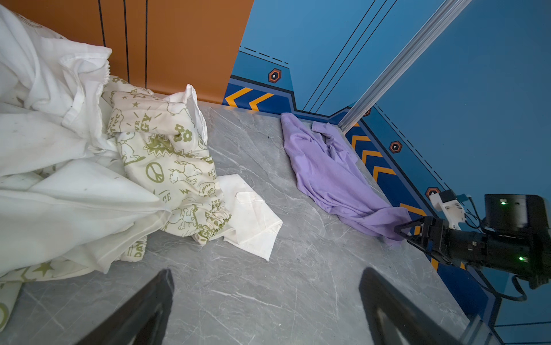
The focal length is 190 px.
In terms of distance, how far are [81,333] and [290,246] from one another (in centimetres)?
32.2

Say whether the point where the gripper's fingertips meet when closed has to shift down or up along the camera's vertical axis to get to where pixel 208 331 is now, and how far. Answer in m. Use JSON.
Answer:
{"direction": "down", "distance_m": 0.160}

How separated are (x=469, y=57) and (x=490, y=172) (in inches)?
12.83

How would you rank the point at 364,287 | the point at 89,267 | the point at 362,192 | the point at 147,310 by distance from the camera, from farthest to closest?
the point at 362,192, the point at 89,267, the point at 364,287, the point at 147,310

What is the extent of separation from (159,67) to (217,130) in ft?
0.63

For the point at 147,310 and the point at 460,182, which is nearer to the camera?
the point at 147,310

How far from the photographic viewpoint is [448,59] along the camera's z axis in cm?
61.9

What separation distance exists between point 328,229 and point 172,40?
0.56 meters

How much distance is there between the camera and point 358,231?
53.9 cm

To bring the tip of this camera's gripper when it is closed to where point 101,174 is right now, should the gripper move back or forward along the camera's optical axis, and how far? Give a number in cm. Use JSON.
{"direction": "forward", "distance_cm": 12.0}

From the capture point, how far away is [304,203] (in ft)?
1.65

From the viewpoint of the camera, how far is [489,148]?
0.55 metres

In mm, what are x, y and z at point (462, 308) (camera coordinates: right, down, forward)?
(592, 398, 589)

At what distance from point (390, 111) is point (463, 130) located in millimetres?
234

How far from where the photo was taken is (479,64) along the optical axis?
563 mm

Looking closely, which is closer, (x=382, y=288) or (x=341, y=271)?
(x=382, y=288)

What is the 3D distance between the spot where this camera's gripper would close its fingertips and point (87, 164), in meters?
0.23

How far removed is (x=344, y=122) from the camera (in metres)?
0.90

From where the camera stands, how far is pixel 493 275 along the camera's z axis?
0.54 m

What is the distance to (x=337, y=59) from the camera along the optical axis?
632 mm

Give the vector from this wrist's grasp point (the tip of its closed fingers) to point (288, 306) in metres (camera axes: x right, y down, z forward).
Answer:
(0.035, 0.174, 0.244)

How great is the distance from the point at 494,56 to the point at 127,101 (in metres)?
0.90

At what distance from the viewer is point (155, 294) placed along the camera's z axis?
0.08 metres

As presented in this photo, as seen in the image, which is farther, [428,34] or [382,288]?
[428,34]

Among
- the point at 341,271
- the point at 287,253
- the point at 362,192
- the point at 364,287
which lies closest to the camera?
the point at 364,287

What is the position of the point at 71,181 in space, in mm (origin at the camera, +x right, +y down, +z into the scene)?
(-195, 12, 189)

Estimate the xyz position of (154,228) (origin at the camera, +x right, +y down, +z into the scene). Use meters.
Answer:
(-0.143, 0.070, 0.240)
